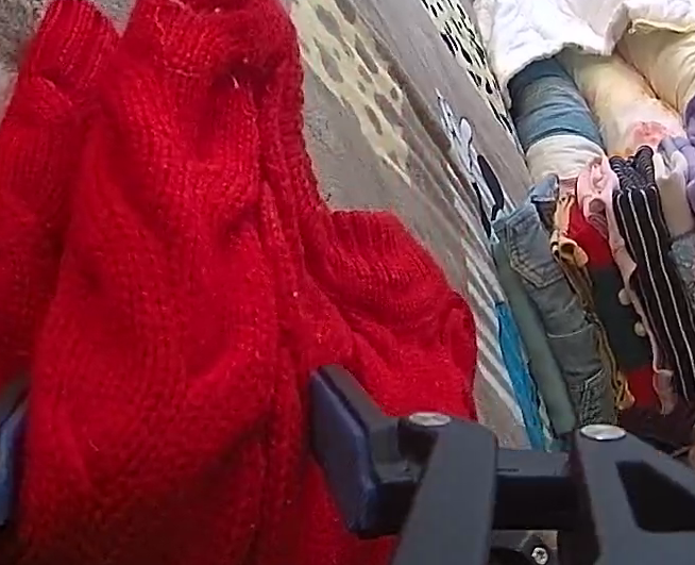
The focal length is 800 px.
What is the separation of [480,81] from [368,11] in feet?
1.380

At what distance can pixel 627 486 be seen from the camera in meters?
0.093

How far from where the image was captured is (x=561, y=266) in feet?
2.179

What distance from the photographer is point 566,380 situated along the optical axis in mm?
673

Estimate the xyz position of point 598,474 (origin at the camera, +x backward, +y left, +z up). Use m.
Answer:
(-0.092, -0.031, -0.023)

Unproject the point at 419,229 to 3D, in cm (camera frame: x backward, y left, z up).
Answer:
(-50.8, -4.6, 3.3)

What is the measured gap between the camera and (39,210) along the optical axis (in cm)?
17.1

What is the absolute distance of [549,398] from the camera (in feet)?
2.224

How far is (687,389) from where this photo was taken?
0.650 m

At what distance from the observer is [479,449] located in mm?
100

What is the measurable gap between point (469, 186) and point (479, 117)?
21.2 cm

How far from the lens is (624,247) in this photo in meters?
0.633

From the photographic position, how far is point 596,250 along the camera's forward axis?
2.128ft

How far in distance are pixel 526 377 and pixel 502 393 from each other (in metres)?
0.102

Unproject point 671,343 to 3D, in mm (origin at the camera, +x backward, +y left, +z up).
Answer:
(-639, -279, -56)
